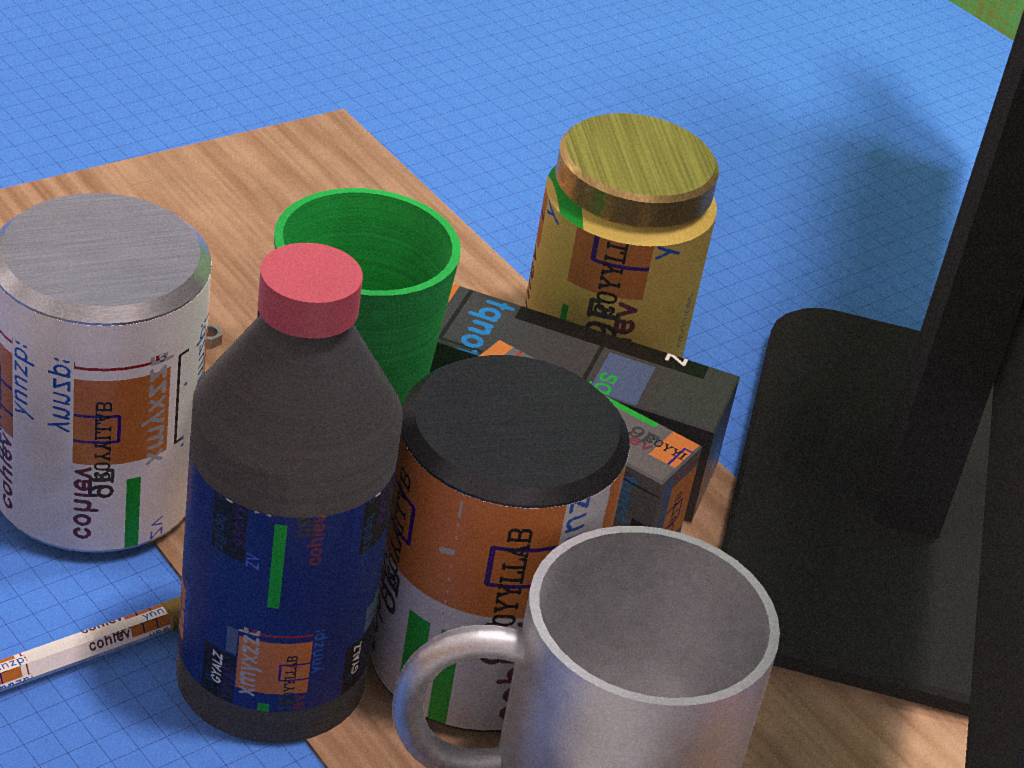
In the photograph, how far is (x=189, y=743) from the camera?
2.306ft

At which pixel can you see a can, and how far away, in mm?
[99, 369], 707 mm

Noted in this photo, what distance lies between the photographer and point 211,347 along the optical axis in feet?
2.833

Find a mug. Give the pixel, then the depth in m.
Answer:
[626, 637], 0.700 m

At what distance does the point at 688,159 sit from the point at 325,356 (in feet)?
0.821

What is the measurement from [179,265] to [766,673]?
0.241 m

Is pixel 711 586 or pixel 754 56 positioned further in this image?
pixel 754 56

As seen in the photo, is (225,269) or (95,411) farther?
(225,269)

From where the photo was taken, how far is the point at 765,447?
84.9 cm

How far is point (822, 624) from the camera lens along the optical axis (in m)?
0.773

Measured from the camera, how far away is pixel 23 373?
716 mm

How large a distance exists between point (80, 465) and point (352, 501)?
130 millimetres

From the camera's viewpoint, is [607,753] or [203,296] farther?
[203,296]

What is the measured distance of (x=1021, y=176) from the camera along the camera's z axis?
722 mm

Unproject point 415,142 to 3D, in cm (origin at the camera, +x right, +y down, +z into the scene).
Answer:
(-4.6, -11.4, 101.3)

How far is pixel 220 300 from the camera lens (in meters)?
0.891

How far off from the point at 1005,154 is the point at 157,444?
1.001 ft

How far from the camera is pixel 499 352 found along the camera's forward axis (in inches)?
30.47

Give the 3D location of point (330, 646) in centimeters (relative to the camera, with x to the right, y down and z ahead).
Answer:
(-5.8, 8.4, 68.6)
